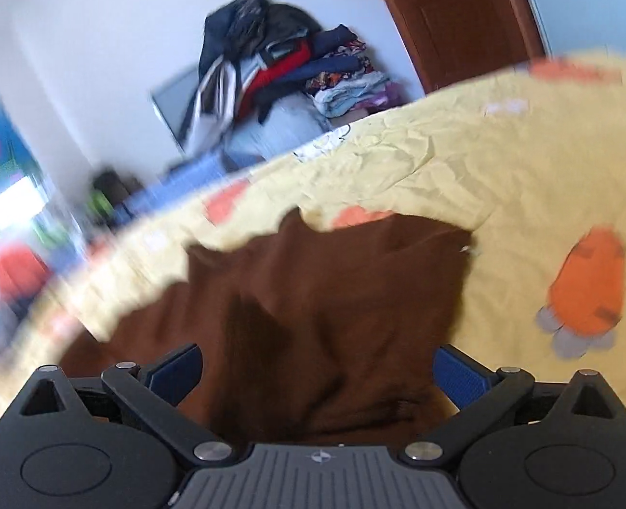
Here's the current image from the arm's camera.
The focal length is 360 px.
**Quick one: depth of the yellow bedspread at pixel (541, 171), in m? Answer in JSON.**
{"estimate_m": 0.25}

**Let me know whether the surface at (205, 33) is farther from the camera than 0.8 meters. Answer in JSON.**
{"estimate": true}

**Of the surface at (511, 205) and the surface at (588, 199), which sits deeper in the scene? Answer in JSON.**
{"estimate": "surface at (511, 205)"}

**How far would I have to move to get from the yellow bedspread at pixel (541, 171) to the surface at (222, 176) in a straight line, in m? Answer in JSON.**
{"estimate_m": 0.86}

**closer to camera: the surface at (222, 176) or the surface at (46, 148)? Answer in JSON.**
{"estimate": "surface at (222, 176)"}

